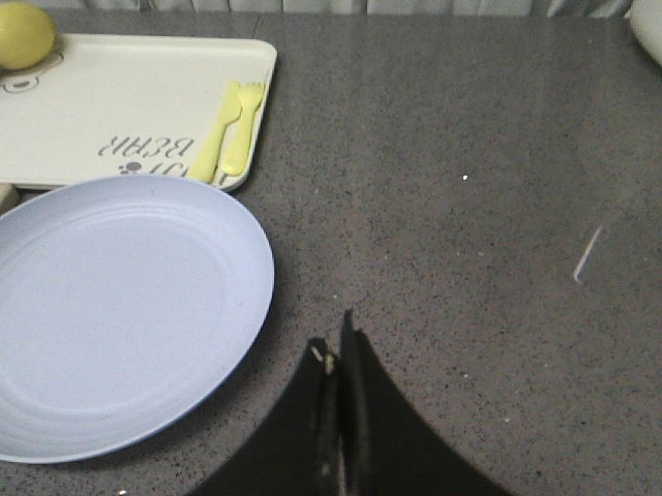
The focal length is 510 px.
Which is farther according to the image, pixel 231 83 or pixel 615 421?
pixel 231 83

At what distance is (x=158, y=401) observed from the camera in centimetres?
30.6

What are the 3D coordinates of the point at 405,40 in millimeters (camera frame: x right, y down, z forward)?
(96, -239, 627)

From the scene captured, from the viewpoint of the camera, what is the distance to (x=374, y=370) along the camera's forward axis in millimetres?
95

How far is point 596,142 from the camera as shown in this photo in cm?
48.8

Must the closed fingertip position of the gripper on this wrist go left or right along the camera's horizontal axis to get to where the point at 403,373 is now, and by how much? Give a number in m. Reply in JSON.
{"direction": "right", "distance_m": 0.046}

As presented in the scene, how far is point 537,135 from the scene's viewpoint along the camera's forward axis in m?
0.495

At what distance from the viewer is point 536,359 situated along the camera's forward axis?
333 millimetres

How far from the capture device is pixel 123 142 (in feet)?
1.587

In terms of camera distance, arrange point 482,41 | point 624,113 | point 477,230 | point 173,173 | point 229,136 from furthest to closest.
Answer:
point 482,41 > point 624,113 > point 229,136 > point 173,173 > point 477,230

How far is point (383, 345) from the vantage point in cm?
33.9

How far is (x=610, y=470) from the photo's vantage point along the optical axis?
0.939 ft

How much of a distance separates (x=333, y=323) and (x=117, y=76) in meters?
0.392

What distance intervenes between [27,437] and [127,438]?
0.228ft

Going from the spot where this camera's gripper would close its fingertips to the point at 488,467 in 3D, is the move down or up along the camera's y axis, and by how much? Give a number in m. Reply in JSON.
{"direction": "down", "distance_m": 0.098}

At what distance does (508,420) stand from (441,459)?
26.8 cm

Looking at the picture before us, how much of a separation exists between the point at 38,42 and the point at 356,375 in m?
0.605

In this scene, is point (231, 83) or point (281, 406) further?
point (231, 83)

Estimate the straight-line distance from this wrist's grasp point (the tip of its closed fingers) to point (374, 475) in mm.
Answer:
52

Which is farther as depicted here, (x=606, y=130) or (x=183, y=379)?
(x=606, y=130)

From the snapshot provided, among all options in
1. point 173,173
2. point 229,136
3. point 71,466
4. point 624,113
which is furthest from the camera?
point 624,113

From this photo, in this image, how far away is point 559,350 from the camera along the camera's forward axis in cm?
33.7

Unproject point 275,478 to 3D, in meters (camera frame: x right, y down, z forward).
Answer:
(-0.007, 0.030, 0.064)

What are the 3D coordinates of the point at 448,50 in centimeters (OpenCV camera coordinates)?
(14.4, -22.2, 61.1)

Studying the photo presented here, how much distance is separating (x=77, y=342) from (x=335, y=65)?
401 mm

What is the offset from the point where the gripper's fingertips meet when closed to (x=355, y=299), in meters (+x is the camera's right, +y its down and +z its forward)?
(0.017, 0.013, 0.248)

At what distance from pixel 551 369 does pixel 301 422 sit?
0.968 ft
